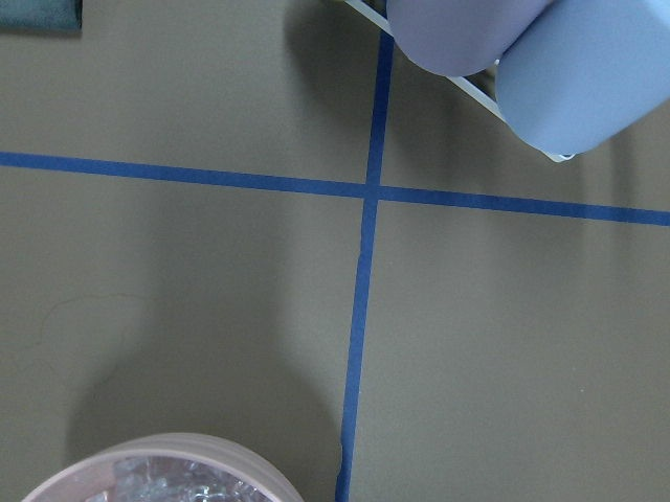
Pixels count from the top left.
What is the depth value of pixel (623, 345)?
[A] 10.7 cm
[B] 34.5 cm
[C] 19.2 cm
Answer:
B
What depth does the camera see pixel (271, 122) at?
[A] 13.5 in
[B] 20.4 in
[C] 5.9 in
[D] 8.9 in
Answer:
A
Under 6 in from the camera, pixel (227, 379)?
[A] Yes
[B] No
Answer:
B
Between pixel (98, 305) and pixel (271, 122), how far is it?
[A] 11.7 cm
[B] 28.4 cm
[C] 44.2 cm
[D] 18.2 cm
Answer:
D
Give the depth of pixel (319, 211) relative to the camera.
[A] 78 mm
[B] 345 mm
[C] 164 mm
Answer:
B
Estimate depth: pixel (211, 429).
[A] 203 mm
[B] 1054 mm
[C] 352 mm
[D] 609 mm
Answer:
C
